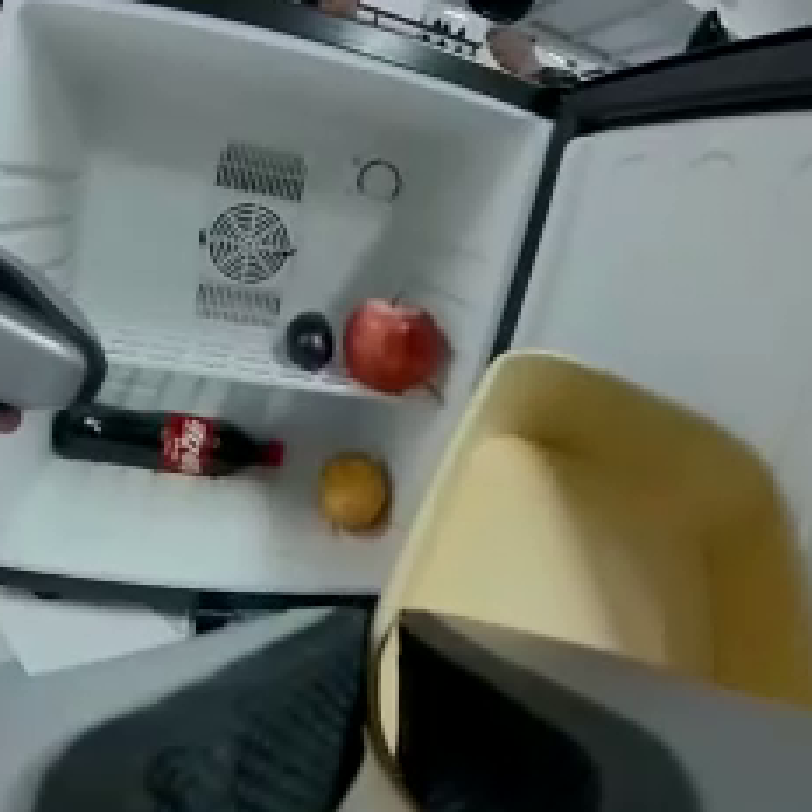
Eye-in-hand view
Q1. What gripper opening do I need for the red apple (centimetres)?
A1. 7.9 cm

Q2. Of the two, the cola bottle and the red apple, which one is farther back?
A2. the cola bottle

